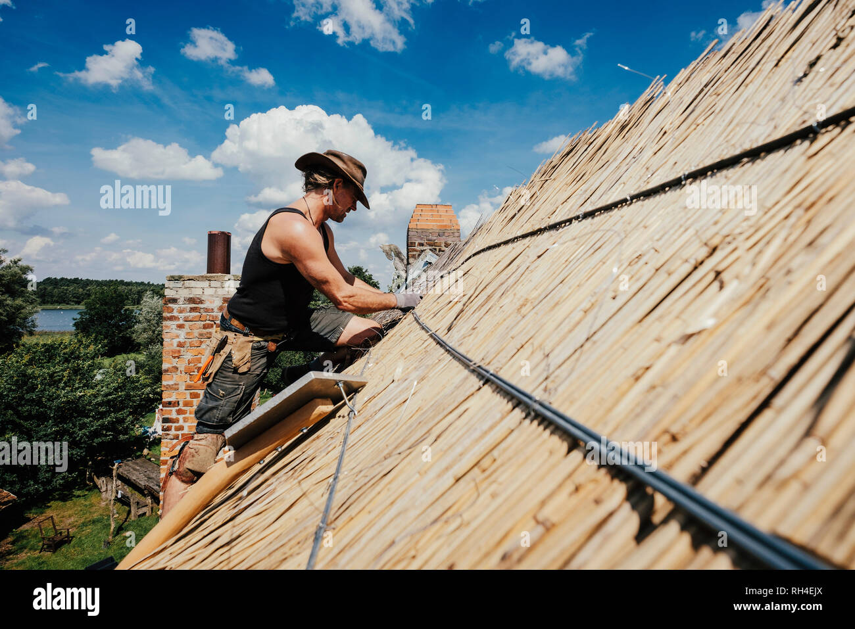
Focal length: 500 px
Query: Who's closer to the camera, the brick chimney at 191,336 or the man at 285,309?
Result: The man is in front.
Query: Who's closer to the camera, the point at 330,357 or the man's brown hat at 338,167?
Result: The man's brown hat at 338,167 is in front.
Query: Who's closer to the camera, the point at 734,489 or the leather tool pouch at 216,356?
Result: The point at 734,489 is in front.
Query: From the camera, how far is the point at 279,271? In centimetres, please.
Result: I'd say 207.6 centimetres.
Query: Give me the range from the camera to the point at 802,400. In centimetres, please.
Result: Approximately 74.0 centimetres.
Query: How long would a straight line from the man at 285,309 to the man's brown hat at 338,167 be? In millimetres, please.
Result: Close to 643 millimetres.
